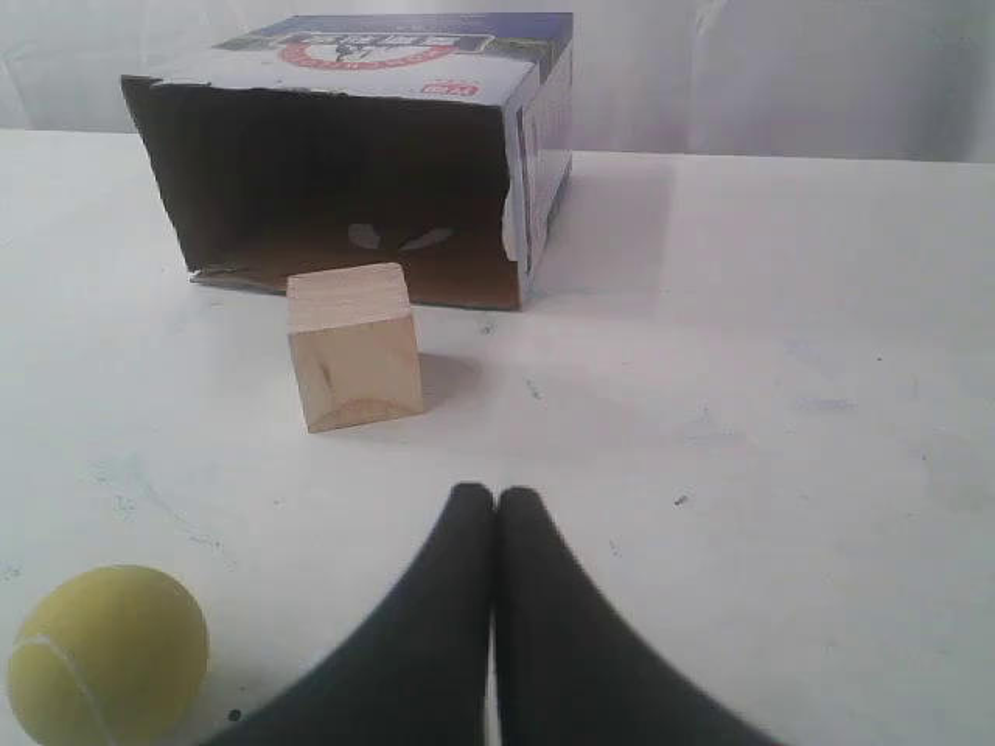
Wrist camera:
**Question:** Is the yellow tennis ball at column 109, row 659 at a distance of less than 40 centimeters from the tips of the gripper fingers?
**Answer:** Yep.

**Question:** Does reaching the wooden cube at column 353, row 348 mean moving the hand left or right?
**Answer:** left

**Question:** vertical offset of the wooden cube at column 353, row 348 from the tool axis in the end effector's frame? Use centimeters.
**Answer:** down 6.2

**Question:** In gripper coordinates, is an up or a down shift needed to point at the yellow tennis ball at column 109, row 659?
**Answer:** down

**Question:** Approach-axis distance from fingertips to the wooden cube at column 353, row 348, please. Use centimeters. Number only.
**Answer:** 24.9

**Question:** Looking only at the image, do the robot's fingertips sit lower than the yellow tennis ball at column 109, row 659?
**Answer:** Nope.

